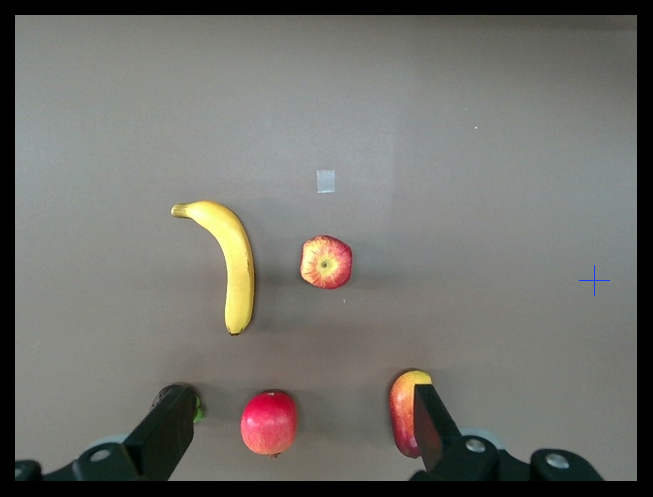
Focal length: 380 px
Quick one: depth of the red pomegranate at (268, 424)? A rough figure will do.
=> About 48 cm.
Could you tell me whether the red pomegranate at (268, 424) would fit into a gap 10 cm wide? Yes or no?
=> Yes.
